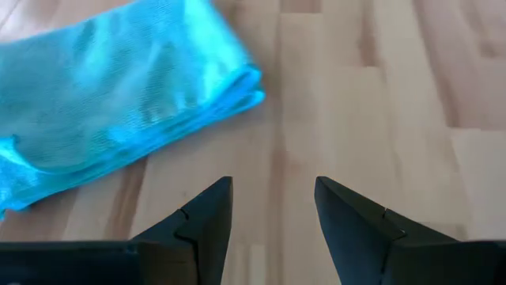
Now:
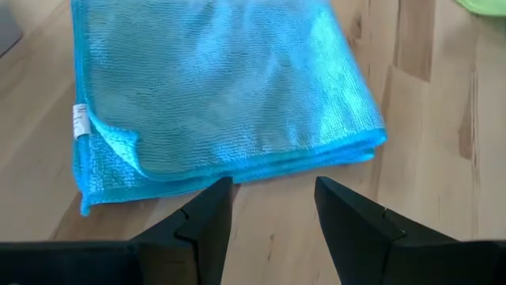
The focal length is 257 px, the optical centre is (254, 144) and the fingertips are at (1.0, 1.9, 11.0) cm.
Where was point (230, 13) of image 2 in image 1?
[108, 22]
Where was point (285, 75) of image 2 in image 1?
[167, 55]
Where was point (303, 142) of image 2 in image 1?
[191, 103]
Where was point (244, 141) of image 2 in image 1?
[133, 119]
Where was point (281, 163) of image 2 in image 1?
[173, 128]
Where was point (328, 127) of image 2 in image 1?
[211, 83]
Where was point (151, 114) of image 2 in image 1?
[52, 126]
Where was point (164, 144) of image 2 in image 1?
[66, 145]
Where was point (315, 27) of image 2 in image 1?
[188, 5]
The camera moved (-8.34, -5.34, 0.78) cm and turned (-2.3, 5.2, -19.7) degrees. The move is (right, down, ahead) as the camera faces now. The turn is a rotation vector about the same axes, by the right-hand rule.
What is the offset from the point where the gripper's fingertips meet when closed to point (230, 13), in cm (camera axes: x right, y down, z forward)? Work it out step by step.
Match in image 1: (108, 22)
Lens distortion: small
Corrected for the turn = (108, 22) rotated by (2.3, -5.2, 19.7) degrees = (128, -47)
Shift in x = 128 - 230 = -102 px
Pixels from centre = 128 - 254 = -126 px
Depth = (focal length × move right - pixels from centre × move ahead) / shift = (257 × (-8.34) - (-126) × 0.78) / (-102) = (-2143.38 - (-98.28)) / (-102) = -2045.1 / (-102) = 20.1 cm
Right of the camera = (x - centre x) × depth / focal length = (230 - 254) × 20.1 / 257 = -1.9 cm
Down from the camera = (y - centre y) × depth / focal length = (13 - 144) × 20.1 / 257 = -10.2 cm
From the fingertips = (right, down, depth) - fingertips = (-1.9, -10.2, 20.1) - (1.0, 1.9, 11.0) = (-2.9, -12.1, 9.1) cm
Would the fingertips close on that exact spot? no
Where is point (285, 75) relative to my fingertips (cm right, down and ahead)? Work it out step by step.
Match in image 1: (167, 55)
Lens distortion: small
Corrected for the turn = (167, 55) rotated by (2.3, -5.2, 19.7) degrees = (178, 11)
Shift in x = 178 - 285 = -107 px
Pixels from centre = 178 - 254 = -76 px
Depth = (focal length × move right - pixels from centre × move ahead) / shift = (257 × (-8.34) - (-76) × 0.78) / (-107) = (-2143.38 - (-59.28)) / (-107) = -2084.1 / (-107) = 19.5 cm
Right of the camera = (x - centre x) × depth / focal length = (285 - 254) × 19.5 / 257 = 2.4 cm
Down from the camera = (y - centre y) × depth / focal length = (75 - 144) × 19.5 / 257 = -5.2 cm
From the fingertips = (right, down, depth) - fingertips = (2.4, -5.2, 19.5) - (1.0, 1.9, 11.0) = (1.4, -7.1, 8.5) cm
Would the fingertips close on that exact spot? no
